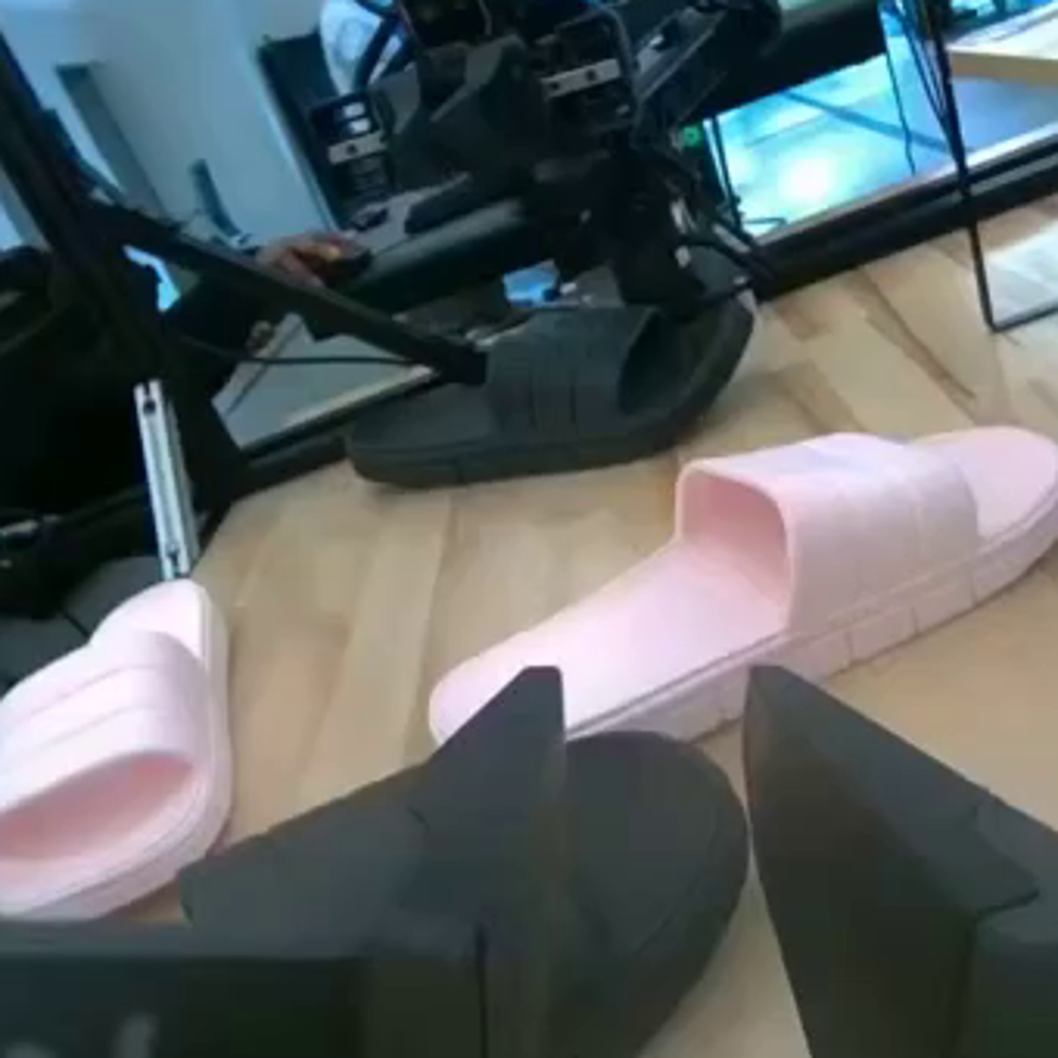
### To approach the black slide at pixel (x=611, y=378) from the side away from the pink slide at pixel (x=104, y=801), do I come in from the left or right, in the camera view?
right

### Which way do you tap the black slide at pixel (x=611, y=378), right or left in this view, to open the gap between it and the pink slide at pixel (x=104, y=801)?
right

